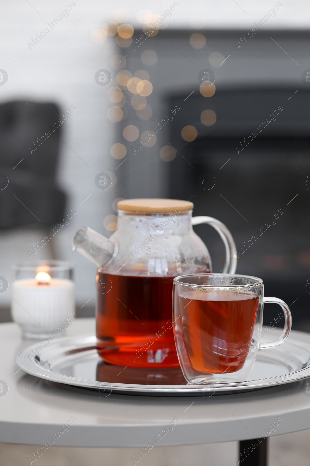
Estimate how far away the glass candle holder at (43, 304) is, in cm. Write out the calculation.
Edges: (43, 260), (43, 339)
Physical span ~ 9.1 cm
Span in pixels = 339 - 260 = 79 px
Focal length ~ 1370 px
Depth = focal length * physical span / span in pixels = 1370 * 9.1 / 79 = 157.8 cm
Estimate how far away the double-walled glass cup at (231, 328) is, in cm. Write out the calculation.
Edges: (173, 328), (291, 328)
Physical span ~ 11.4 cm
Span in pixels = 291 - 173 = 118 px
Depth = focal length * physical span / span in pixels = 1370 * 11.4 / 118 = 132.4 cm
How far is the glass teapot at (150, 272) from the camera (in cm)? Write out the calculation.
Edges: (153, 198), (153, 368)
Physical span ~ 17.4 cm
Span in pixels = 368 - 198 = 170 px
Depth = focal length * physical span / span in pixels = 1370 * 17.4 / 170 = 140.2 cm
